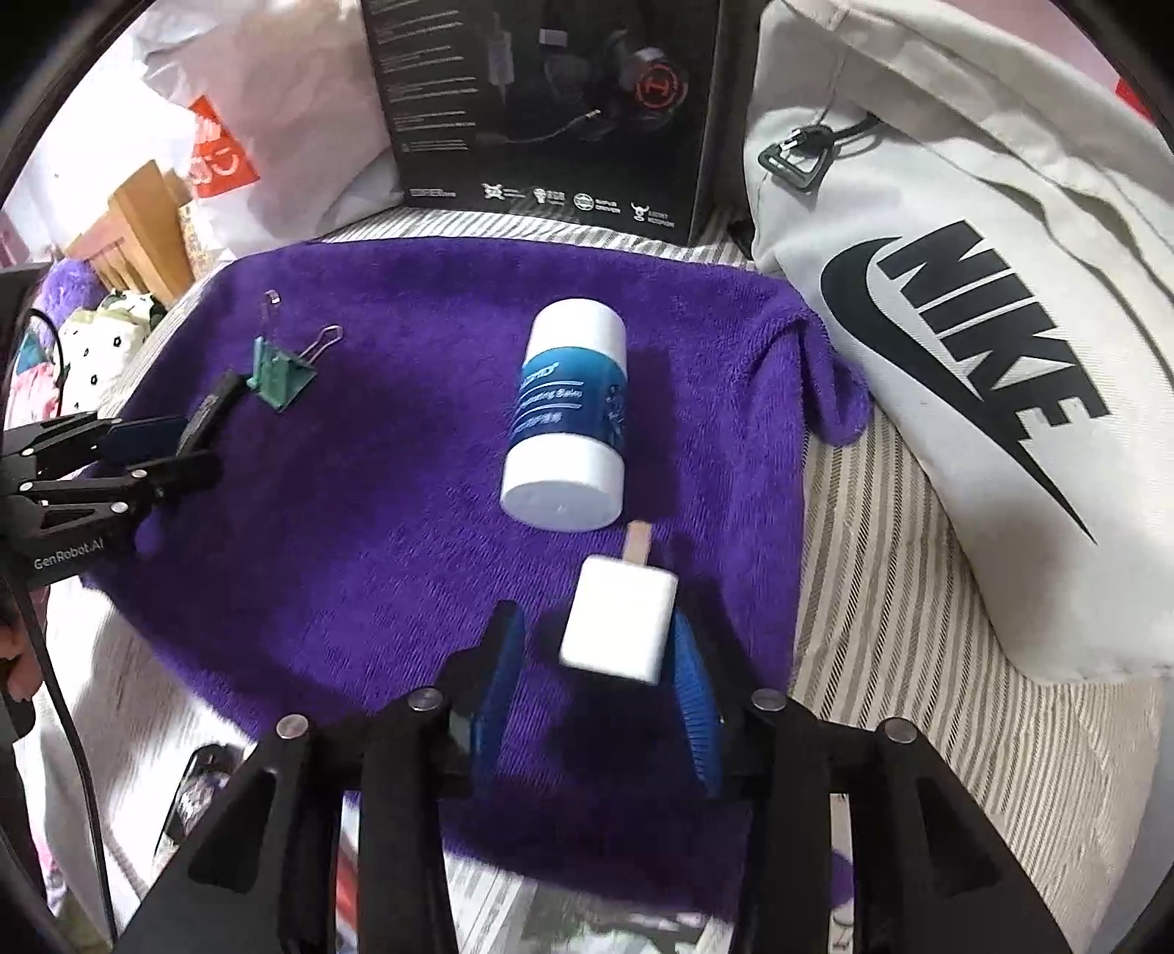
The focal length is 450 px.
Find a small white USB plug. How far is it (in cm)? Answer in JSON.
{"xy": [621, 624], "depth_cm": 10.9}
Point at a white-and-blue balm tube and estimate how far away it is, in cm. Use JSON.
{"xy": [569, 419], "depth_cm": 12.5}
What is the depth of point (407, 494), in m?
0.154
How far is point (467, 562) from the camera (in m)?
0.143
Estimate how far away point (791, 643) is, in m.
0.101
